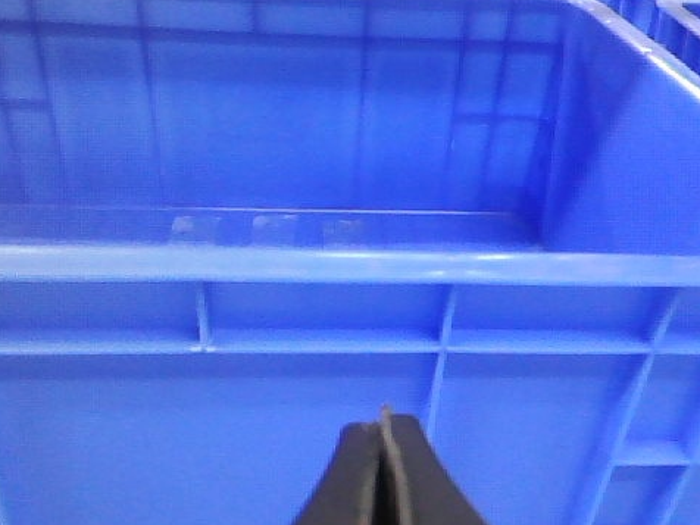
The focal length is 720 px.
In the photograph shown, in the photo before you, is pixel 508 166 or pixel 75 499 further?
pixel 508 166

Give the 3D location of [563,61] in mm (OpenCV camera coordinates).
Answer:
(134, -126, 449)

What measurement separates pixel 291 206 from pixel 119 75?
0.446 feet

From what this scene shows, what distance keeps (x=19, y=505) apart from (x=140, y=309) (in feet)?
0.320

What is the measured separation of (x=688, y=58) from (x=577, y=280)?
0.272 meters

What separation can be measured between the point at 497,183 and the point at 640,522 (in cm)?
28.1

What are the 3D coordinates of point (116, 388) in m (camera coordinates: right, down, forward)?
(-0.068, 0.037, 0.215)

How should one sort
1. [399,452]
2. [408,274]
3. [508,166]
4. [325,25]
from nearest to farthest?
1. [399,452]
2. [408,274]
3. [325,25]
4. [508,166]

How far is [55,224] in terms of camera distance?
483 mm

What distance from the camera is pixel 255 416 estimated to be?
0.225 meters

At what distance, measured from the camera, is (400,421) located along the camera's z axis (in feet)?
0.367

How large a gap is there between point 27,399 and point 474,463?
0.142 m

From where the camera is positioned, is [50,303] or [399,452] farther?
[50,303]

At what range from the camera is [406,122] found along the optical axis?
476 mm

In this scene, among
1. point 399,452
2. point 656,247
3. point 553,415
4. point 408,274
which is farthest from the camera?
point 656,247

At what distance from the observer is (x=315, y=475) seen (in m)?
0.243

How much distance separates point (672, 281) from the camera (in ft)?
0.625

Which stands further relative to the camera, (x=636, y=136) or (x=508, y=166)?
(x=508, y=166)

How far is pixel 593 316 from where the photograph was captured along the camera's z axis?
8.07 inches

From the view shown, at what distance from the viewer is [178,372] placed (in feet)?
0.696

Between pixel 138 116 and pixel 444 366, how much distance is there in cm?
32.6

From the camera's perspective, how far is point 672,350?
0.208 metres

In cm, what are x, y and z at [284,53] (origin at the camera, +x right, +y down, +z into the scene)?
(-4.0, -12.8, 44.8)
